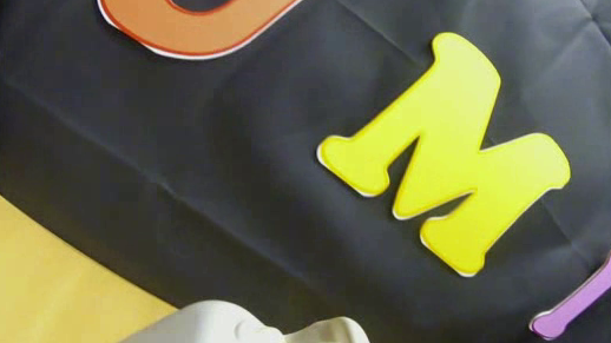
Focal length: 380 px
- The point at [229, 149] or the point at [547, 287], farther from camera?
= point at [547, 287]
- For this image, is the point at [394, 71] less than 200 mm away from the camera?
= no
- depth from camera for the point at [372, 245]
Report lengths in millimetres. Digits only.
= 529
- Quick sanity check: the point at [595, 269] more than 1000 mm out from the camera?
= no
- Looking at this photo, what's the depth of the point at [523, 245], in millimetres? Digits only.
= 556
